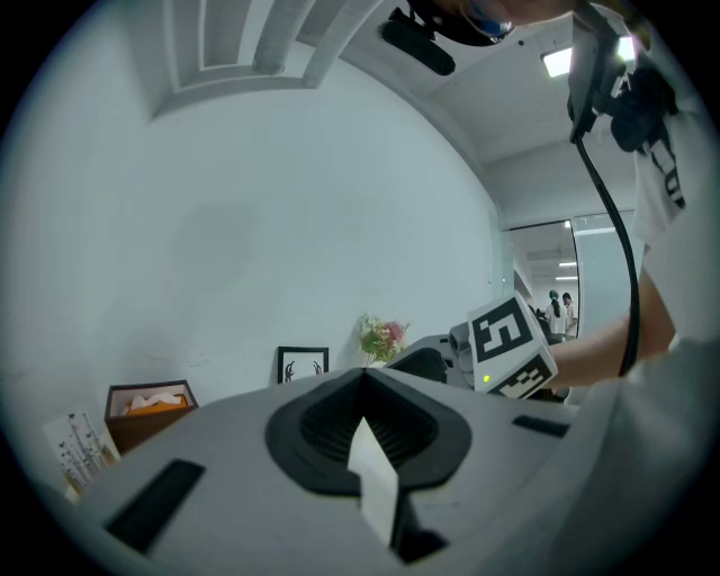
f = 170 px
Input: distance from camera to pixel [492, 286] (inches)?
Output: 46 inches.
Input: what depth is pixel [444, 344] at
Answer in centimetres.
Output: 19 centimetres.
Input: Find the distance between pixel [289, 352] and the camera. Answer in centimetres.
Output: 41 centimetres.
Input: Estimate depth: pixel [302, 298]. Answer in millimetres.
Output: 441 millimetres.
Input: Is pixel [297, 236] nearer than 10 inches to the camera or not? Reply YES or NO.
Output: NO.
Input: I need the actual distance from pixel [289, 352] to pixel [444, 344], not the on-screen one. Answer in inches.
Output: 15 inches.
